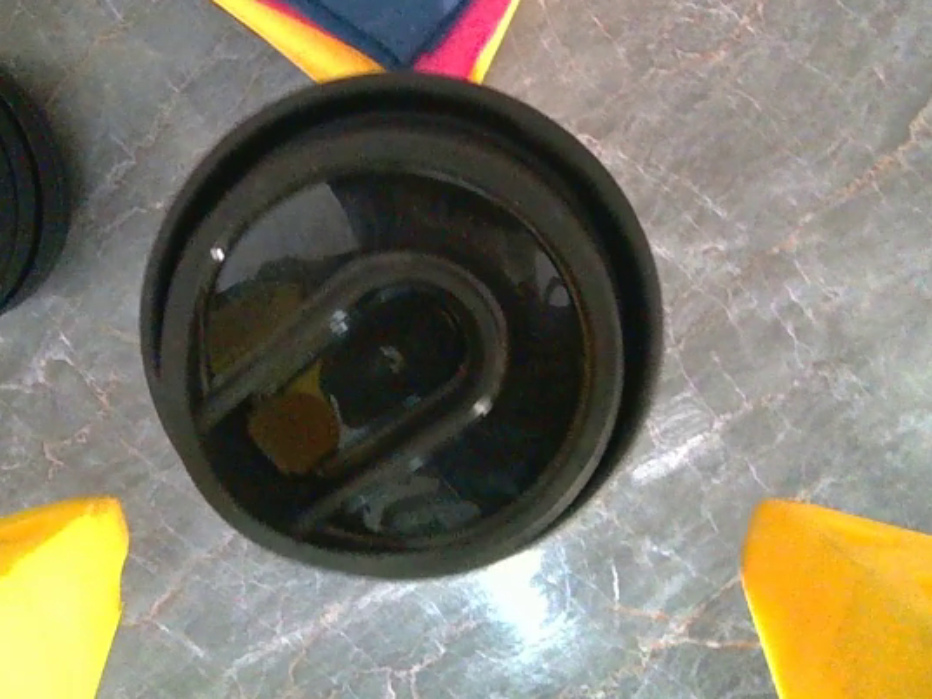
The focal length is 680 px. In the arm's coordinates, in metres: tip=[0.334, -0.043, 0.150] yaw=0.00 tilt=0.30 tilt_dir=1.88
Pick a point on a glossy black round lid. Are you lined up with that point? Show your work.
Glossy black round lid: at (404, 369)
Where the gripper would land: (445, 488)
Gap right in the picture ≈ -0.007 m
Gap up in the picture ≈ 0.019 m
Picture right, in the arm's axes = (cos(yaw), sin(yaw)) = (cos(0.00), sin(0.00)) = (1.000, 0.000)
Picture up, in the arm's axes = (-sin(yaw), cos(yaw)) = (0.000, 1.000)
Move = gap right × picture right + gap up × picture up = -0.007 × (1.000, 0.000) + 0.019 × (0.000, 1.000) = (-0.007, 0.019) m
New position = tip + move = (0.334, -0.043) + (-0.007, 0.019) = (0.327, -0.024) m
Distance to move = √((-0.007)² + 0.019²) = 0.02025 m
Lined up (within 0.02 m)? 0.02025 ≥ 0.02, so no
